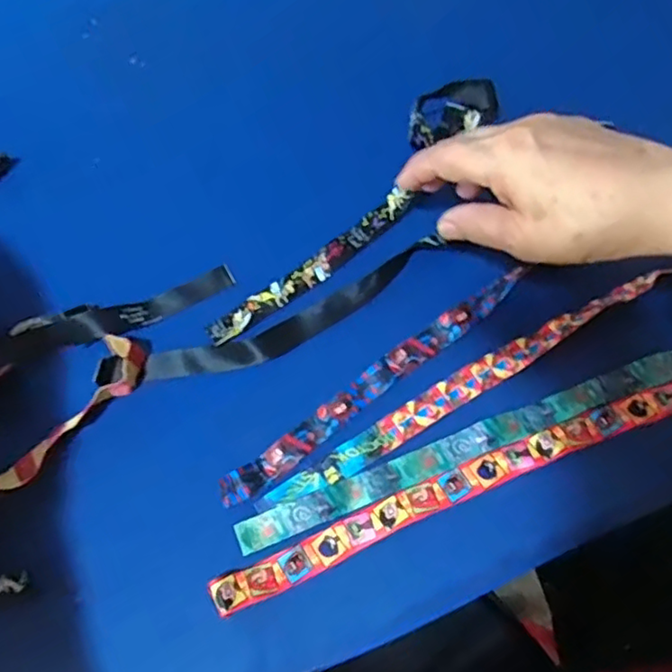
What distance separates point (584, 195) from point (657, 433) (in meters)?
0.186

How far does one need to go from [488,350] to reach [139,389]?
23.8cm

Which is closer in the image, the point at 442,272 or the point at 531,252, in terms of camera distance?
the point at 531,252

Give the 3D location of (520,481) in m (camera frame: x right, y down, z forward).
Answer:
(0.115, 0.091, 0.393)

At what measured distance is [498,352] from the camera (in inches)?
16.74

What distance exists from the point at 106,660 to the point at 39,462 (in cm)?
12.5

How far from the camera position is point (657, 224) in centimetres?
29.0

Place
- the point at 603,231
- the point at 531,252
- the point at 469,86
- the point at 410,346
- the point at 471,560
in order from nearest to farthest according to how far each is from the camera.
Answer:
the point at 603,231 < the point at 531,252 < the point at 471,560 < the point at 410,346 < the point at 469,86

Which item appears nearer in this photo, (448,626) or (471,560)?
(471,560)

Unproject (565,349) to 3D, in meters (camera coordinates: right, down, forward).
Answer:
(0.153, 0.009, 0.420)

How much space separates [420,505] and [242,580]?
0.376ft

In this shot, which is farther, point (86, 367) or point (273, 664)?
point (86, 367)

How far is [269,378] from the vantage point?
441 mm

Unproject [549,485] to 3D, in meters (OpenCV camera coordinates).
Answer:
(0.134, 0.094, 0.395)

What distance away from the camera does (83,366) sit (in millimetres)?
432

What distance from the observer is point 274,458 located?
40.0cm

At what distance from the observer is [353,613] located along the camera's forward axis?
382 mm

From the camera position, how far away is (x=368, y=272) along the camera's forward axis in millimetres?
447

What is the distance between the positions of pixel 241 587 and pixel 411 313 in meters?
0.218

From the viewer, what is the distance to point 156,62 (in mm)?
638

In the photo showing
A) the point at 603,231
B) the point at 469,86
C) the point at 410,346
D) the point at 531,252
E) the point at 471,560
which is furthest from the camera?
the point at 469,86

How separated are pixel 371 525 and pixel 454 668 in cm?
18.3

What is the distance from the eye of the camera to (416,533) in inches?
15.18
